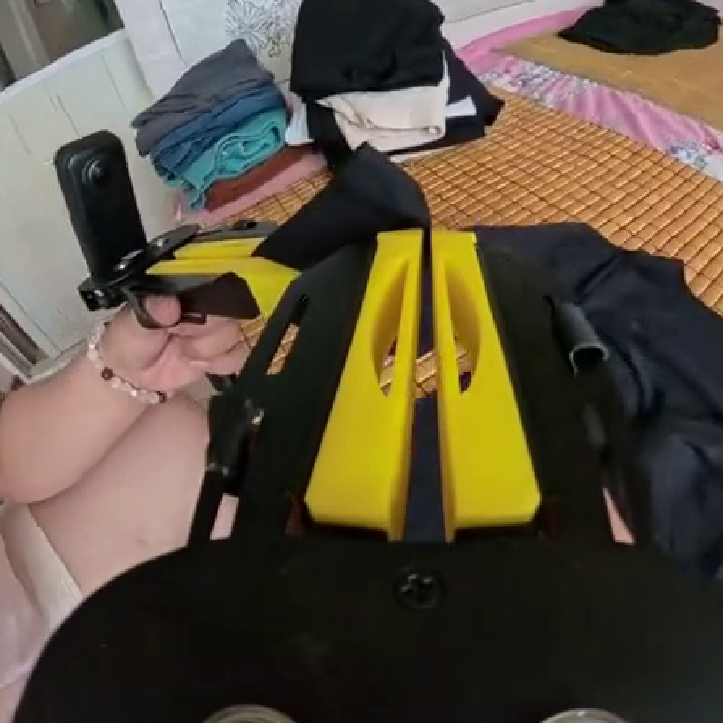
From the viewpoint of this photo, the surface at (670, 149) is 0.646 m away.
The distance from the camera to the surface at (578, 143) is 0.725 m.
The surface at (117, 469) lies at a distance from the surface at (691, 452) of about 0.591 m.
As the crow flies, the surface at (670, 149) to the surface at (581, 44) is 0.645 m.
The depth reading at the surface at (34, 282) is 1.353 m.
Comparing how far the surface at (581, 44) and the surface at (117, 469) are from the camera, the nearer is the surface at (117, 469).
